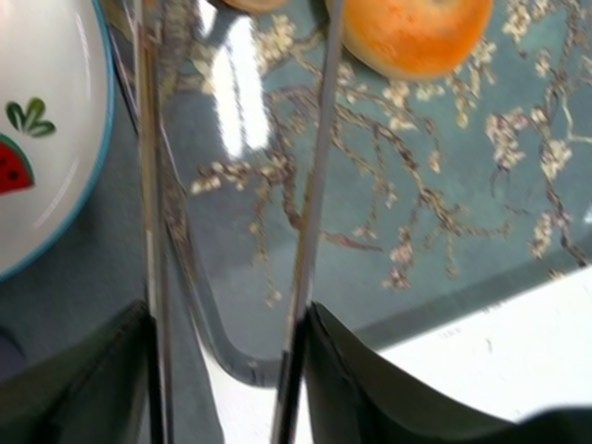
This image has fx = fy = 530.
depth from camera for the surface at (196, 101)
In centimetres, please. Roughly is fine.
about 27 centimeters
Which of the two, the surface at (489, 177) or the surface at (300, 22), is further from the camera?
the surface at (489, 177)
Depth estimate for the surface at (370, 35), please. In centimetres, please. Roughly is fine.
about 26 centimeters
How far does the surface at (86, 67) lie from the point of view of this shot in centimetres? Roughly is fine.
about 24 centimeters
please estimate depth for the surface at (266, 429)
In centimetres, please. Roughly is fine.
about 35 centimeters
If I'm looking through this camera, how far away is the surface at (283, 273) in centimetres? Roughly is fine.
about 31 centimeters
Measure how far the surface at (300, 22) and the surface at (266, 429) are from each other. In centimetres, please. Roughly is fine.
about 25 centimeters
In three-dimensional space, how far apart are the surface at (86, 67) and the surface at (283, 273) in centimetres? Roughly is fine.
about 15 centimeters
